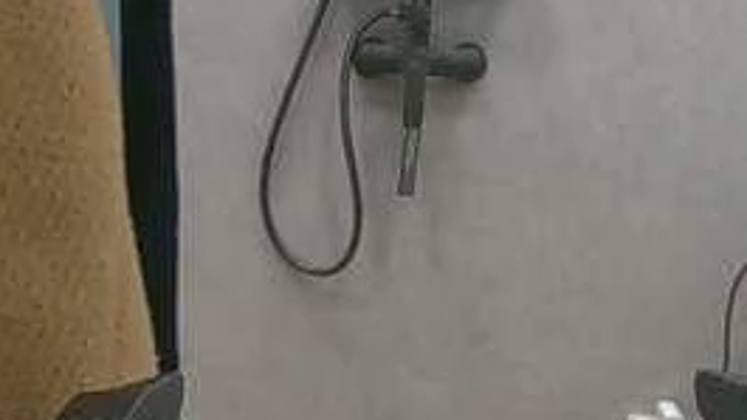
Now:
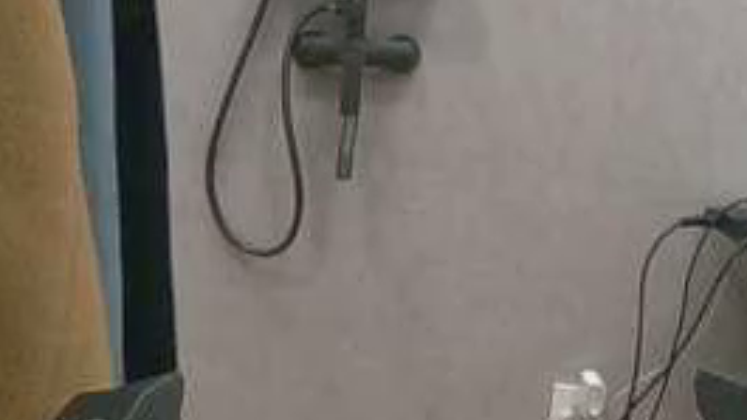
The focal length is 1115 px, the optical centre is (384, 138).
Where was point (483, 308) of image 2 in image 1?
[552, 333]
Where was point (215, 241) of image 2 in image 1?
[269, 259]
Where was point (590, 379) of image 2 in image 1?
[667, 410]
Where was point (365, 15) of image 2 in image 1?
[429, 21]
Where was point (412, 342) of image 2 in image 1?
[477, 368]
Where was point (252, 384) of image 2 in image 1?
[307, 410]
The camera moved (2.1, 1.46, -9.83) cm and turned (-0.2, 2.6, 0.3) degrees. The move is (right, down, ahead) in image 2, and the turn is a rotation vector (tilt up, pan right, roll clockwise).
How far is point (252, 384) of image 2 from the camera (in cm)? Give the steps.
Match in image 1: (307, 410)
Lens distortion: small
With the camera's turn undone = (307, 410) rotated by (0.2, -2.6, -0.3) degrees = (257, 408)
Disparity in y = 408 - 384 = 24 px
Pixels from centre = 408 - 138 = 270 px
Depth = (focal length * move down - pixels from centre * move ahead) / disparity = (1115 * 1.46 - 270 * (-9.83)) / 24 = (1627.9 - (-2654.1)) / 24 = 4282 / 24 = 178.4 cm
